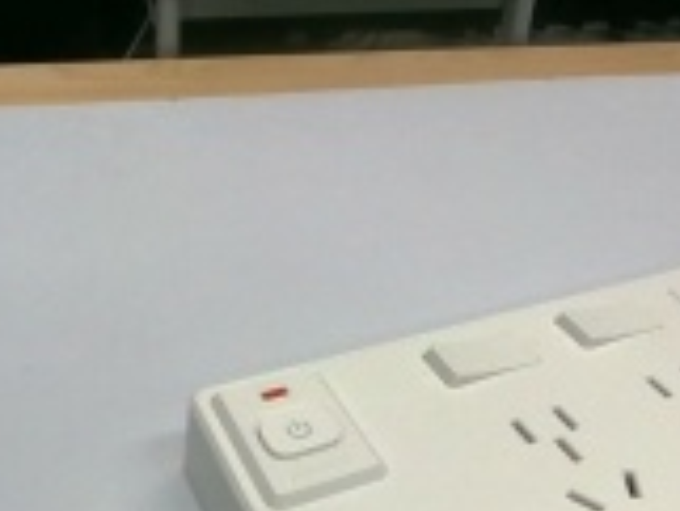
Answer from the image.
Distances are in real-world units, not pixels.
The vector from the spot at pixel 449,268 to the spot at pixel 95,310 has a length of 5in.
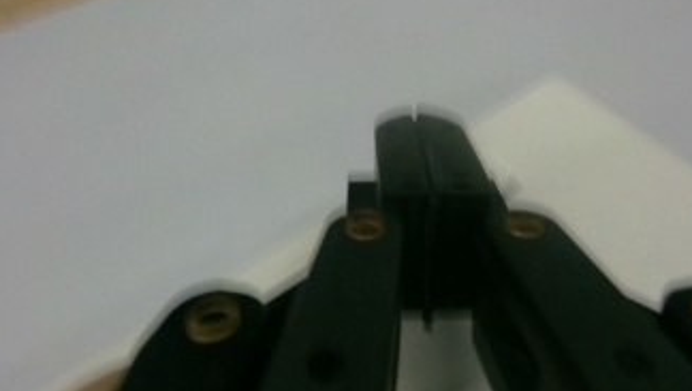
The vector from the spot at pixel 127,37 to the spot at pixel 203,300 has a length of 8in.
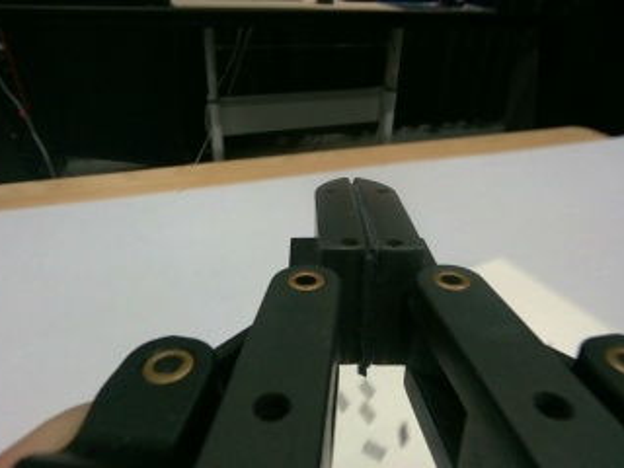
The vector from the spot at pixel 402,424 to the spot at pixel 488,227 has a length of 9in.
